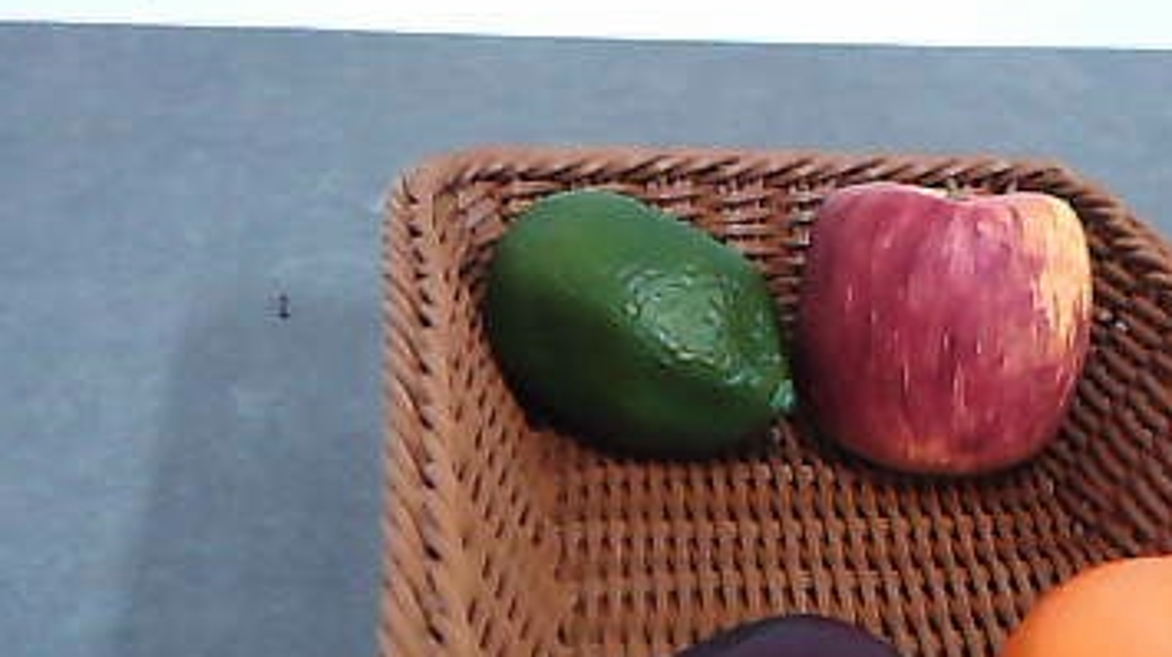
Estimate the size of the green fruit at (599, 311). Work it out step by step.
Physical size ≈ 8.1 cm
Endpoints: (494, 258), (789, 406)
Size in the image = √((789 − 494)² + (406 − 258)²) = 330 px
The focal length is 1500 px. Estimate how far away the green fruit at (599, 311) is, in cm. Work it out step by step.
Distance = focal length × physical size ÷ size in the image = 1500 × 8.1 ÷ 330 = 36.8 cm
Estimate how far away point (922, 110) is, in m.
0.666
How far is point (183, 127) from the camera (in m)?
0.577
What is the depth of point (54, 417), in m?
0.395
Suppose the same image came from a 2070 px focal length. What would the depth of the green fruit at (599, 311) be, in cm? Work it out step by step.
Distance = focal length × physical size ÷ size in the image = 2070 × 8.1 ÷ 330 = 50.8 cm
